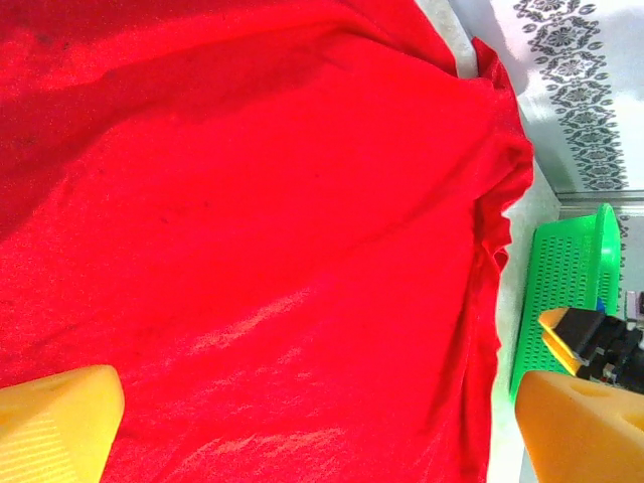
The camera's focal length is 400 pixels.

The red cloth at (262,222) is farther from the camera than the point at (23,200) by 8 centimeters.
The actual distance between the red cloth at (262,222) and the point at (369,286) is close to 12 centimeters.
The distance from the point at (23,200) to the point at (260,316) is 13 centimeters.
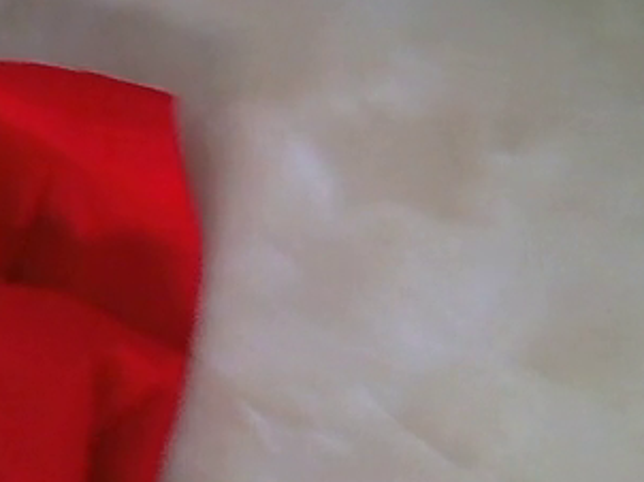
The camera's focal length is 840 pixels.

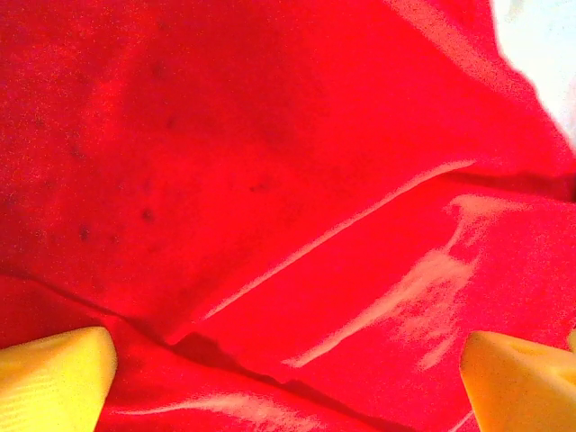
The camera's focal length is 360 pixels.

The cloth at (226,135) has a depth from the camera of 11 centimeters.
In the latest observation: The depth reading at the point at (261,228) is 12 centimeters.
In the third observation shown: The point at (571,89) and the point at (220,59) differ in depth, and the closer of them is the point at (220,59).
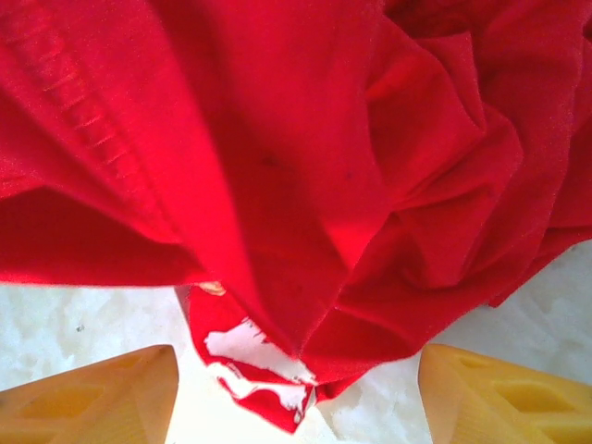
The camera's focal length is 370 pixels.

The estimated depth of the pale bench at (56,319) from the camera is 23 centimeters.
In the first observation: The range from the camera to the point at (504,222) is 45 centimeters.
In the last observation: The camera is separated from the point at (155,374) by 8 centimeters.
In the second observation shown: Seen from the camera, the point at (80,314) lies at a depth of 18 centimeters.
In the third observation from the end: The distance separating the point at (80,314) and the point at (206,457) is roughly 5 centimeters.
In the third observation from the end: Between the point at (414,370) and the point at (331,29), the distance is 8 centimeters.
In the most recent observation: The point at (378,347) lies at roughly 13 centimeters from the camera.
